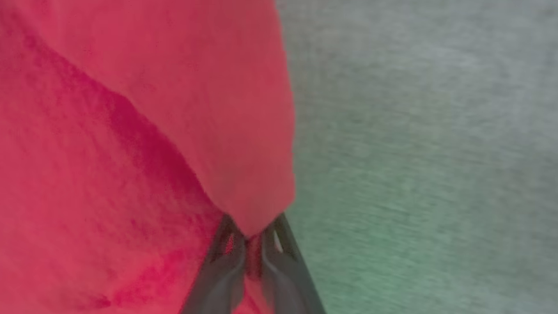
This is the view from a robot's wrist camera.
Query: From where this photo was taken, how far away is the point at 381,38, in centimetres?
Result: Roughly 10.7 centimetres
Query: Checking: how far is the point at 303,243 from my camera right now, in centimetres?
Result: Roughly 11.8 centimetres
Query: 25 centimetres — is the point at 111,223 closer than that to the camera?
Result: Yep
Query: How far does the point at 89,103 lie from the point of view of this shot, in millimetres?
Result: Roughly 104 millimetres
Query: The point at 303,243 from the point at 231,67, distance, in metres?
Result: Roughly 0.068 metres
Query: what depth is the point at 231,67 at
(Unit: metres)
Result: Roughly 0.100 metres
